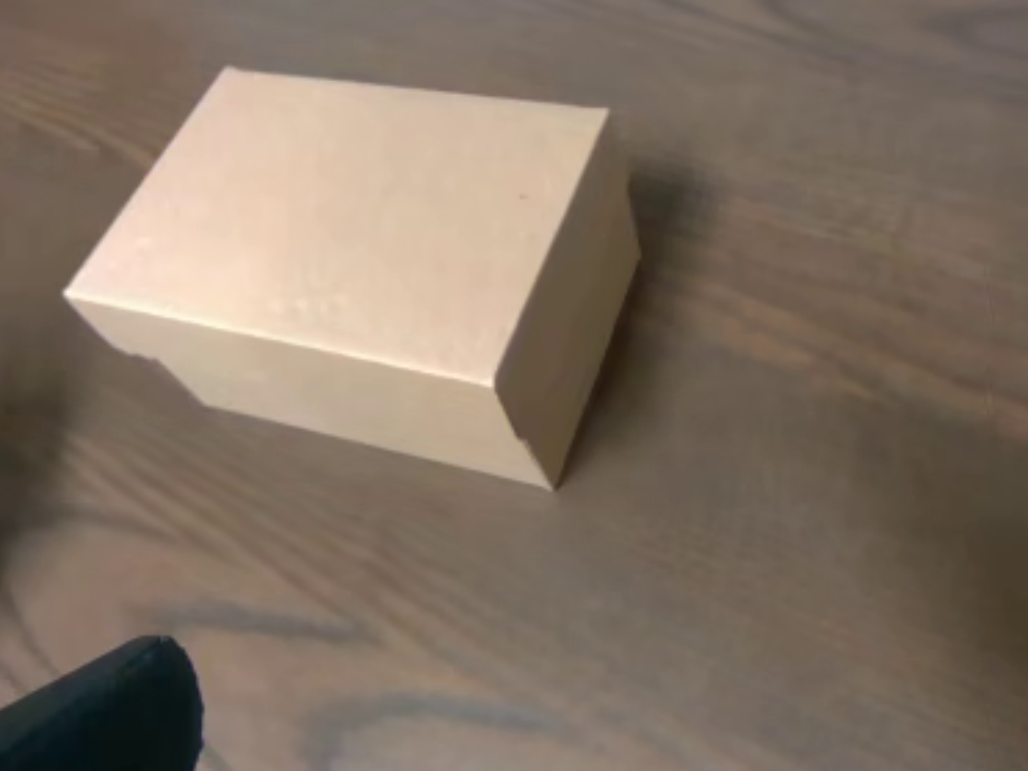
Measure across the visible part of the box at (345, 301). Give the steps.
Actual span ≈ 15.4 cm
Opposite edges: (315, 428), (397, 90)
Span in pixels = sqrt((397 - 315)^2 + (428 - 90)^2) = 348 px
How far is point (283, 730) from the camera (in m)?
0.36
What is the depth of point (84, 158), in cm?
55.9
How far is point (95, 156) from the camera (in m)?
0.56
